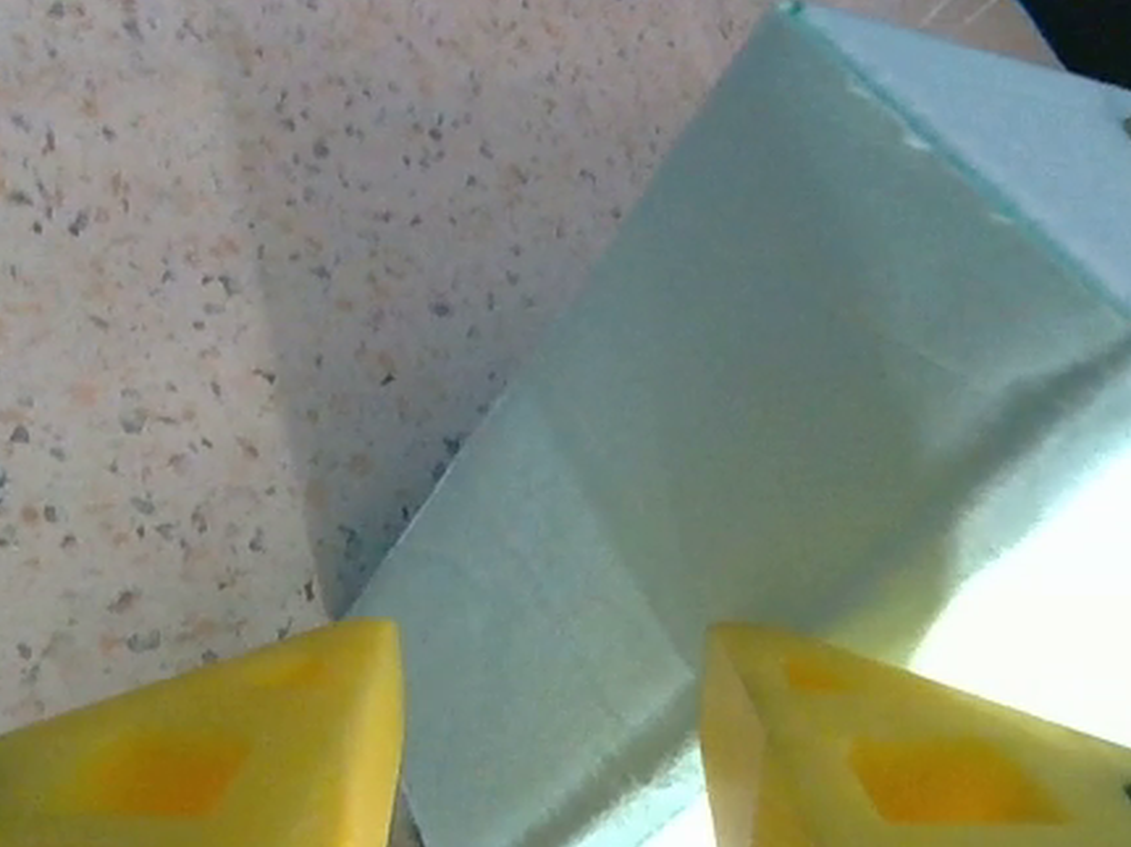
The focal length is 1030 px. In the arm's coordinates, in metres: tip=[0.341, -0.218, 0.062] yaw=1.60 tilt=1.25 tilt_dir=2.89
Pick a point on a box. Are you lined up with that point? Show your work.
Box: at (854, 355)
Going straight down, the gripper lands at: (284, 782)
Offset right in the picture: about 0.004 m
Offset up in the picture: about 0.018 m
Picture right, in the arm's axes = (cos(yaw), sin(yaw)) = (cos(1.60), sin(1.60)) = (-0.029, 1.000)
Picture up, in the arm's axes = (-sin(yaw), cos(yaw)) = (-1.000, -0.029)
Move = offset right * picture right + offset up * picture up = 0.004 * (-0.029, 1.000) + 0.018 * (-1.000, -0.029) = (-0.018, 0.003) m
New position = tip + move = (0.341, -0.218) + (-0.018, 0.003) = (0.323, -0.215) m
Distance to move = sqrt((-0.018)^2 + 0.003^2) = 0.018 m
Lined up (within 0.02 m)? 0.018 < 0.02, so yes
